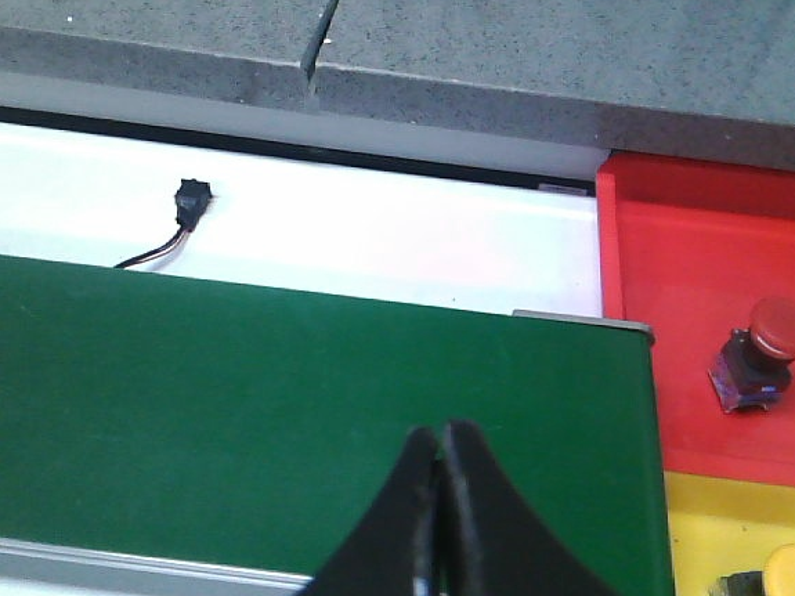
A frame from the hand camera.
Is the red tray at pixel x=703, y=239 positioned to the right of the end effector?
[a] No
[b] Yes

b

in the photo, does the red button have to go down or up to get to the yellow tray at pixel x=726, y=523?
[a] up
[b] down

b

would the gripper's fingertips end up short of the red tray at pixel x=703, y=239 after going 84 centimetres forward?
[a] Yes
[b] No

b

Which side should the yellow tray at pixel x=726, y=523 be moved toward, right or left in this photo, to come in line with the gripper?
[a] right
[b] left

b

